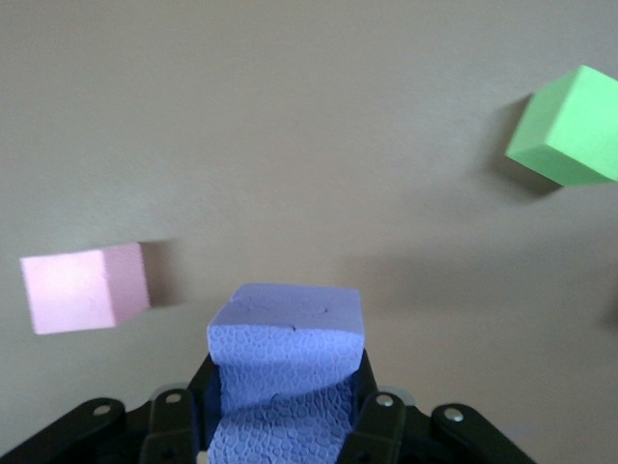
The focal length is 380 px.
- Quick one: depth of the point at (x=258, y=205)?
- It's about 32.8 centimetres away.
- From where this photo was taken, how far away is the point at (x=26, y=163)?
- Roughly 33.2 centimetres.
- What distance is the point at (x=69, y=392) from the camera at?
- Close to 34.9 centimetres.
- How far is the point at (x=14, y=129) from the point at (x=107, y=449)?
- Looks like 34.5 centimetres.
